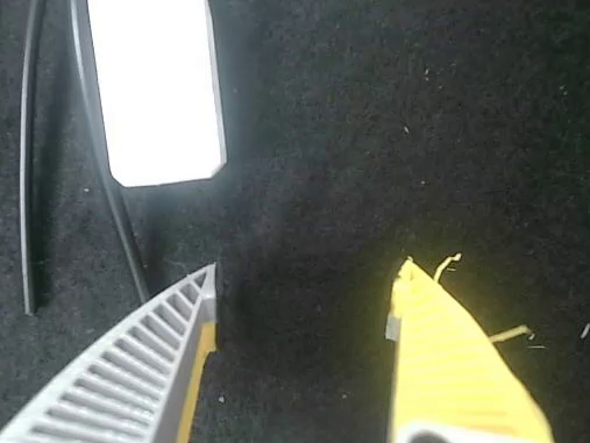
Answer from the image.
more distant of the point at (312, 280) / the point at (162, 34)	the point at (312, 280)
